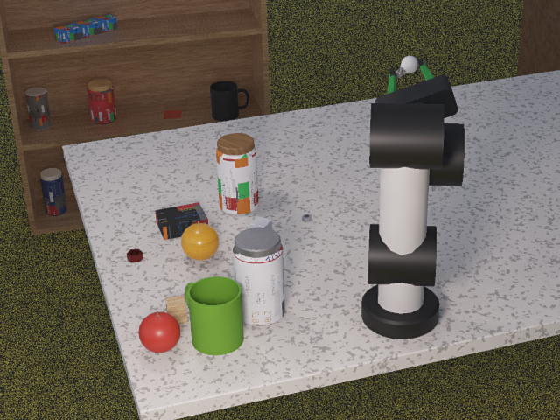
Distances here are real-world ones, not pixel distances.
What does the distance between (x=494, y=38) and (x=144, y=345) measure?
3.448 metres

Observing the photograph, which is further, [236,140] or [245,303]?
[236,140]

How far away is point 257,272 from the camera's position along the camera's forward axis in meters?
1.674

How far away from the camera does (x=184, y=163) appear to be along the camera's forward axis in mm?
2260

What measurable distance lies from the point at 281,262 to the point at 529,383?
1.178m

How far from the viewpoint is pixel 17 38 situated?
314.2 centimetres

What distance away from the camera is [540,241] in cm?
194.1

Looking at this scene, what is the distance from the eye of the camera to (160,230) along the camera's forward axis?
2004 millimetres

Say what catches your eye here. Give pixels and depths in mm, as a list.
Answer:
- mug (215, 320): 1634 mm
- jar (260, 275): 1676 mm

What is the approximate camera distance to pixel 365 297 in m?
1.737

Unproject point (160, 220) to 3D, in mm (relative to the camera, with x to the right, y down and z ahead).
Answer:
(-226, 21, 1987)

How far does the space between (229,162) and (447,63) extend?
2.691 m

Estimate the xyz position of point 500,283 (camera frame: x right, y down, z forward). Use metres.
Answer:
(0.383, 0.128, 1.822)

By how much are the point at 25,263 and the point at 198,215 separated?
134.9 cm

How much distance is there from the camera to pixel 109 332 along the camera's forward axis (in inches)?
112.92

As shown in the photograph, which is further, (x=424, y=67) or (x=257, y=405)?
(x=257, y=405)

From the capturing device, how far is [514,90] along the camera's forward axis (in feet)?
8.363

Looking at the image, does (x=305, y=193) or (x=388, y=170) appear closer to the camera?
(x=388, y=170)
